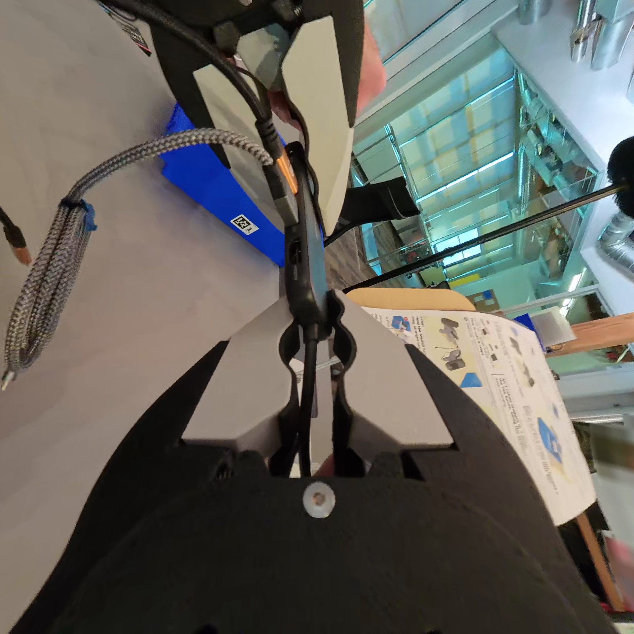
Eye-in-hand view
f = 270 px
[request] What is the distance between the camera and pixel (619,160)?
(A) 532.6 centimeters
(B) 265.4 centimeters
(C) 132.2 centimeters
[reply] C
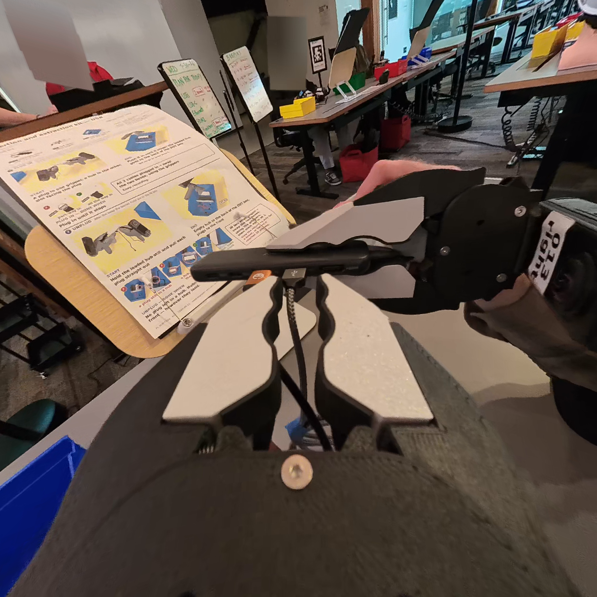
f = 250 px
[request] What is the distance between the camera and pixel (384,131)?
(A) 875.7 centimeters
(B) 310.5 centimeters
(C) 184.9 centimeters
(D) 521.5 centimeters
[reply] B
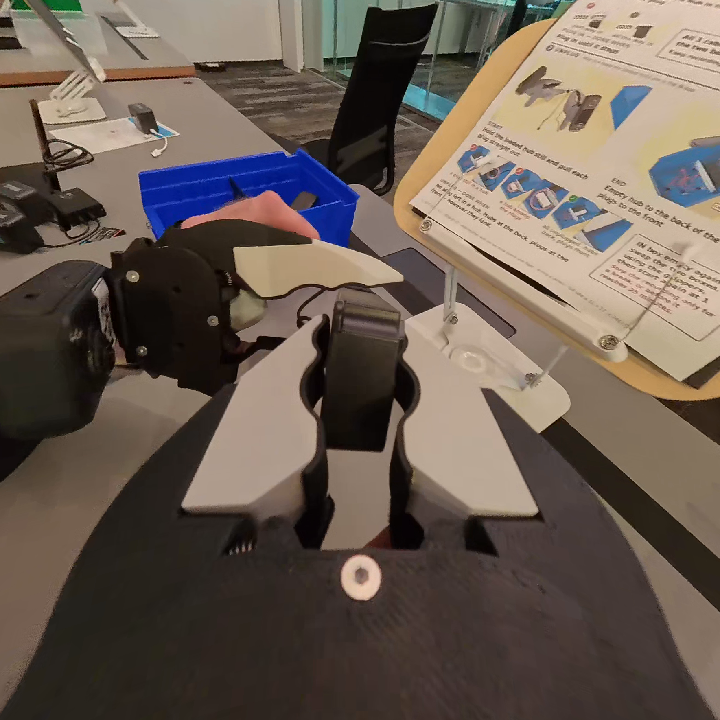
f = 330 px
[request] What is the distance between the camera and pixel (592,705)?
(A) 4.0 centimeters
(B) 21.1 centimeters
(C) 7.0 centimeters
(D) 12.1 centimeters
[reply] A
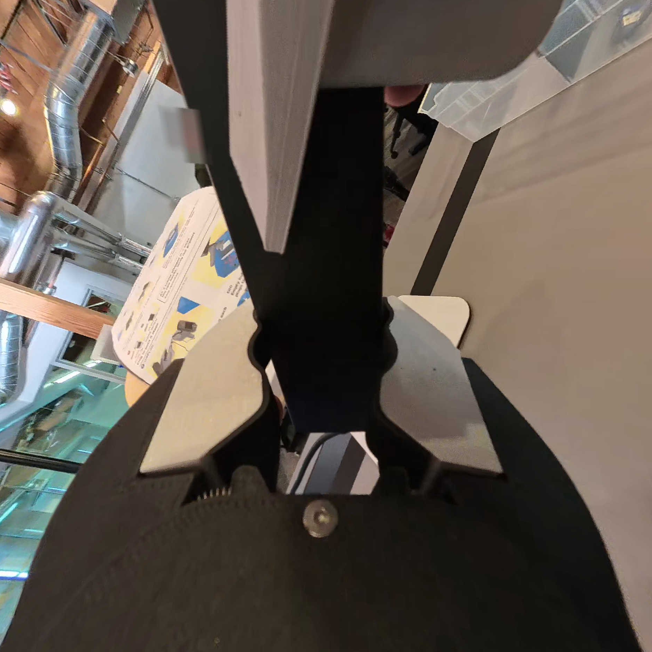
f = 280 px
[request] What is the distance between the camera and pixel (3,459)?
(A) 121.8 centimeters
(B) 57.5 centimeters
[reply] A
